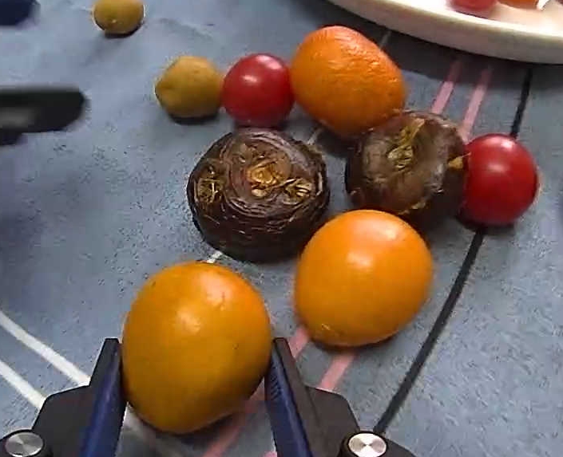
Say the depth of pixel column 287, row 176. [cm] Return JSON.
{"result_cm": 14.8}
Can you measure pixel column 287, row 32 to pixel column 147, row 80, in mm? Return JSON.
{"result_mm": 73}
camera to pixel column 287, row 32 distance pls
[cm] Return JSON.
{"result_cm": 22.8}
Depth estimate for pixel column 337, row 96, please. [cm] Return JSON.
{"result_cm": 16.2}
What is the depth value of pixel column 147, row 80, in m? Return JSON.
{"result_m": 0.212}
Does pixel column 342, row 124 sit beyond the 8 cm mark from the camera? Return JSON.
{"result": true}
